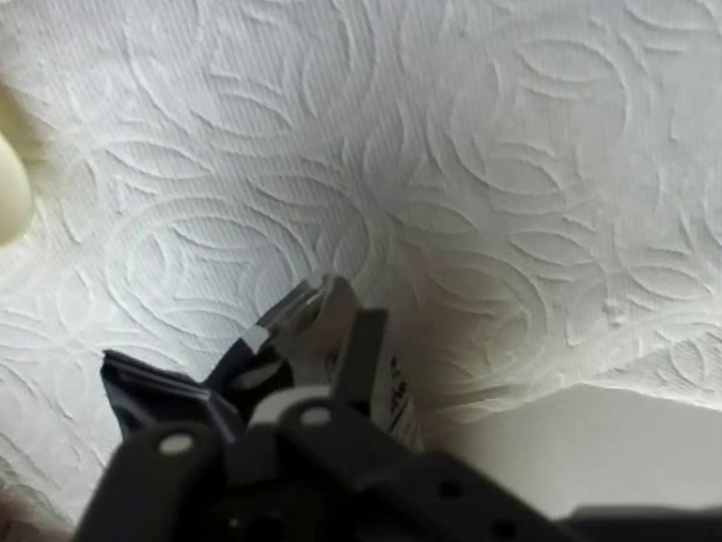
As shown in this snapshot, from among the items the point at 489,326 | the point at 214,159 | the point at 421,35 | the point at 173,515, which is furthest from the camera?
the point at 489,326

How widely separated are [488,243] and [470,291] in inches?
0.70

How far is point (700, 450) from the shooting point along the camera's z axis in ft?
0.888

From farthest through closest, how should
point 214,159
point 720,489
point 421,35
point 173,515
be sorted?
point 720,489
point 214,159
point 421,35
point 173,515

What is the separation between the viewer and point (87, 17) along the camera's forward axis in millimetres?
192

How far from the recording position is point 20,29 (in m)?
0.195

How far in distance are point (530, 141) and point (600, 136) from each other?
1.9 cm

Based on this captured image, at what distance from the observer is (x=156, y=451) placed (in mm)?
110

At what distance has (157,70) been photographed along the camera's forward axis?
0.197 metres

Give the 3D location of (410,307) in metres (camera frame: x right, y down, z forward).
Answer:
(0.015, 0.011, 0.239)

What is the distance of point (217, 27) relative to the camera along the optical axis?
18.9 cm

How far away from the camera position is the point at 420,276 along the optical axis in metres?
0.232

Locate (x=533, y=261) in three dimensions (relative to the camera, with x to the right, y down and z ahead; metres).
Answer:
(0.051, -0.003, 0.226)

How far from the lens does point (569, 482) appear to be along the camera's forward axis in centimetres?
28.5

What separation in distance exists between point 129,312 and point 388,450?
158mm

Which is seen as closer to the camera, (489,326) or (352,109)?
(352,109)

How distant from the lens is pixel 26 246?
0.233 metres

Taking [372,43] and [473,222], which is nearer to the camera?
[372,43]

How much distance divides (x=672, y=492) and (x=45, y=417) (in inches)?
8.76

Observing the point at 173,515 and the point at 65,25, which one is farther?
the point at 65,25

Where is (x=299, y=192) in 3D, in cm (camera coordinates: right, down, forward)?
(-1.6, -2.1, 21.7)

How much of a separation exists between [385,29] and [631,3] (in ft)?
0.195

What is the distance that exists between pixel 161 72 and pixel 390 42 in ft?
0.186
